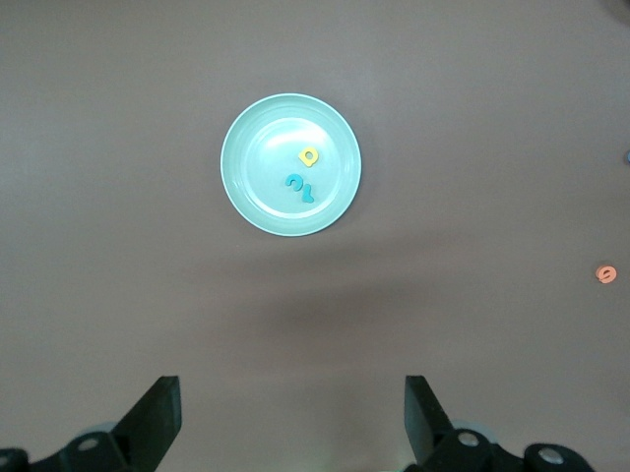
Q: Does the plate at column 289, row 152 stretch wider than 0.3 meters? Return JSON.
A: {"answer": false}
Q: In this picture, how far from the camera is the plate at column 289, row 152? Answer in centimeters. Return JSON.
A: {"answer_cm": 55.0}
